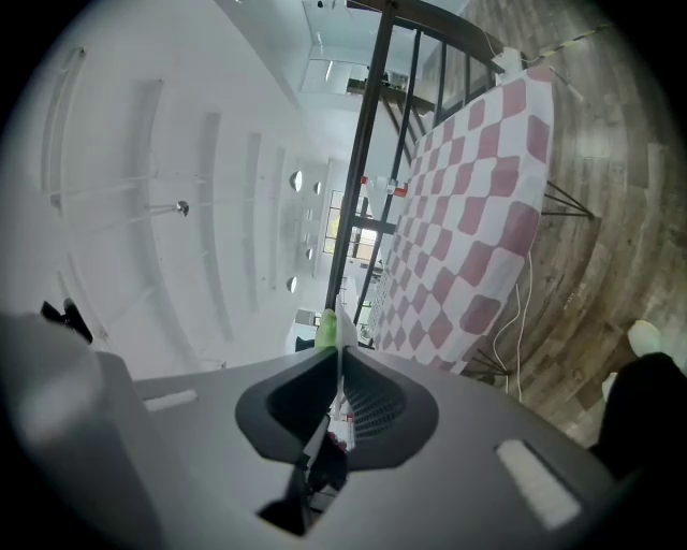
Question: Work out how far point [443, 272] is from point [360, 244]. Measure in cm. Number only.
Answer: 789.5

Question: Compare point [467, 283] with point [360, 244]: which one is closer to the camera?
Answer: point [467, 283]

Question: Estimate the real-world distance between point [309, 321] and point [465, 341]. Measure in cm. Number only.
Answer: 711.5

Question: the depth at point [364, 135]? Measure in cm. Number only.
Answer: 70.2

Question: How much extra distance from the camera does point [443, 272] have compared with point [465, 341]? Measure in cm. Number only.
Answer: 9.9

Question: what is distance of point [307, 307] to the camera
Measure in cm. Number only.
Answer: 705.0

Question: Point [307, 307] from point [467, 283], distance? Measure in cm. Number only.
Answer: 721.5

